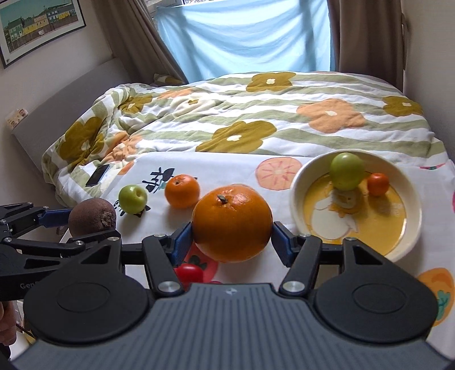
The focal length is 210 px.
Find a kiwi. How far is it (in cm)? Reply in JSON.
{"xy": [92, 217], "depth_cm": 15.2}
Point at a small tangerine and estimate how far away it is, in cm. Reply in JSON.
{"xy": [182, 191], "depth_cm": 32.2}
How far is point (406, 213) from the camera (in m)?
0.221
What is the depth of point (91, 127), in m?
0.904
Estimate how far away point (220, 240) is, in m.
0.119
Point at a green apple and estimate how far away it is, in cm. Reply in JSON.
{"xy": [346, 170], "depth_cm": 26.5}
